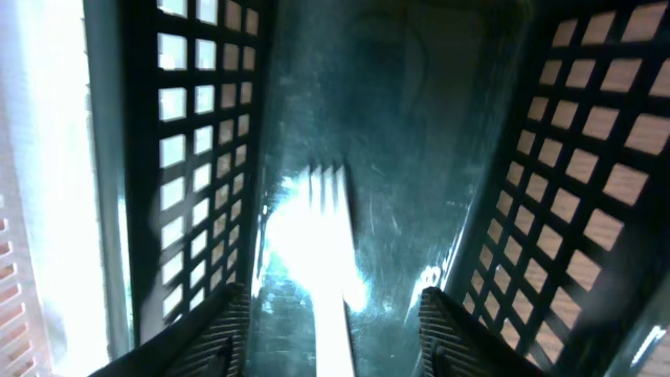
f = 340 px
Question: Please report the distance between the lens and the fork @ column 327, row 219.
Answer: roughly 6.4 inches

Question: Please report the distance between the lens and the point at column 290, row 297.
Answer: roughly 7.1 inches

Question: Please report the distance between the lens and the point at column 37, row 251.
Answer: roughly 7.3 inches

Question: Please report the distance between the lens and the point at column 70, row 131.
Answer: roughly 6.5 inches

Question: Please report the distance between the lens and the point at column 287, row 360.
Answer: roughly 7.6 inches

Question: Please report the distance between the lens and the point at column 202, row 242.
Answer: roughly 4.6 inches

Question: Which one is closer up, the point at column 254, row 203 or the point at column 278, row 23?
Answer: the point at column 278, row 23

